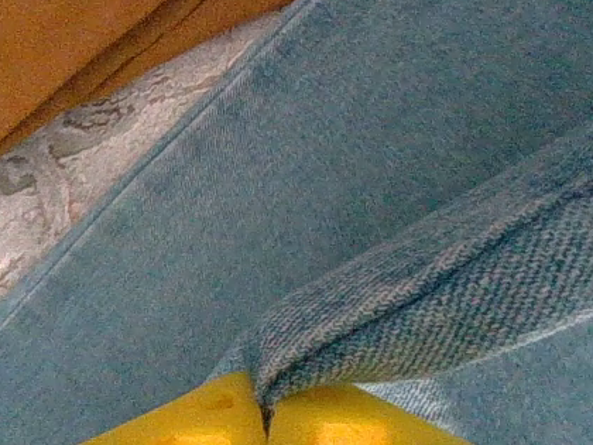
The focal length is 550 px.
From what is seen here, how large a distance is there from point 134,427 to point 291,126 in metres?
0.154

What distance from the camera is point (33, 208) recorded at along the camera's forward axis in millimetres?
263

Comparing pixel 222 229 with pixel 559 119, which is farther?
pixel 222 229

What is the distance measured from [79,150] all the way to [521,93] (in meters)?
0.186

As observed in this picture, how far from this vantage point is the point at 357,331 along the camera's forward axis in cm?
9.2

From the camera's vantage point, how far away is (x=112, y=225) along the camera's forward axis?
0.815 ft

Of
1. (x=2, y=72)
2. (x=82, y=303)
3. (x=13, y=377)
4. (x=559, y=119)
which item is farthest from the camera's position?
(x=13, y=377)

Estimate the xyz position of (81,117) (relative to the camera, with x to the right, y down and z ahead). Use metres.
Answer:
(-0.099, -0.048, 0.244)

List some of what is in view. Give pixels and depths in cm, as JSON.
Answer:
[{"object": "rolled hem", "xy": [483, 274], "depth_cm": 10.0}]

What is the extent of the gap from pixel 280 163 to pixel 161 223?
0.063 meters

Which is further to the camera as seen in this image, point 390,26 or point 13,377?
point 13,377

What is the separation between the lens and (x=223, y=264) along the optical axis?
0.232 metres

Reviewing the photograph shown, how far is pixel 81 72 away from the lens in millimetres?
213

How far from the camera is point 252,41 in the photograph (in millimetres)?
211

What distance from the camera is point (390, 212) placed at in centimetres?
20.5

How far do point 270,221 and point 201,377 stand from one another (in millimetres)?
80

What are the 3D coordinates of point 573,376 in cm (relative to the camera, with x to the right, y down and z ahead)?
(9.0, 5.0, 18.7)

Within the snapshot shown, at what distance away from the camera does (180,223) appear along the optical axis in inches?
9.30
